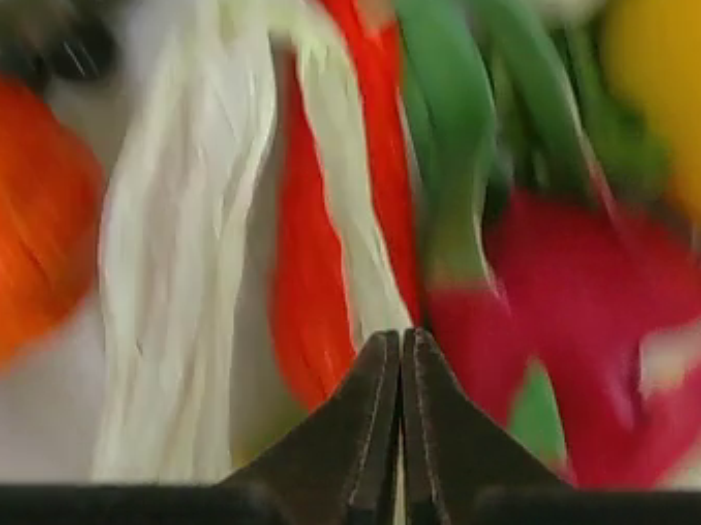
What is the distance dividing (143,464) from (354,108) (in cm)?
9.4

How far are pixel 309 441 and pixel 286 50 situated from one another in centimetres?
11.4

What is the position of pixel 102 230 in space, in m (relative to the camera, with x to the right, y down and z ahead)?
(-0.056, -0.007, 0.189)

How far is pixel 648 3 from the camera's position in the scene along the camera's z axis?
0.188 meters

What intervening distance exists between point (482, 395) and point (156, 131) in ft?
0.304

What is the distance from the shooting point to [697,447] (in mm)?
167

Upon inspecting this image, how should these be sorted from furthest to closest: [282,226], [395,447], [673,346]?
1. [282,226]
2. [673,346]
3. [395,447]

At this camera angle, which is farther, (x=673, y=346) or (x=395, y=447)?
(x=673, y=346)

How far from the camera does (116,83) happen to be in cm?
21.6

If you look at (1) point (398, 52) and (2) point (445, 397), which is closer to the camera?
(2) point (445, 397)

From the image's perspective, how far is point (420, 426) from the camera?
0.096m

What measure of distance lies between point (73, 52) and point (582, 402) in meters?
0.152

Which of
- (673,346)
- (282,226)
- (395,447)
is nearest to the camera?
(395,447)

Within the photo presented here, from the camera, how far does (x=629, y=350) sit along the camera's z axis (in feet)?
0.552

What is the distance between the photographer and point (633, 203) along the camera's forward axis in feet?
0.642

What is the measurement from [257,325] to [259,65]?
66 mm

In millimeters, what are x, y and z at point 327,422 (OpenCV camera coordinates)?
(-3, 19, 99)

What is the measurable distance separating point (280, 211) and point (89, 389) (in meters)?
0.089

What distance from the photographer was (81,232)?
186mm

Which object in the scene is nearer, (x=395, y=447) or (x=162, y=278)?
(x=395, y=447)

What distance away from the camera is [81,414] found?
244 mm

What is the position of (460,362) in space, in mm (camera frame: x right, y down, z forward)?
(25, 22, 182)

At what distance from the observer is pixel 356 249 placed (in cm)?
18.7
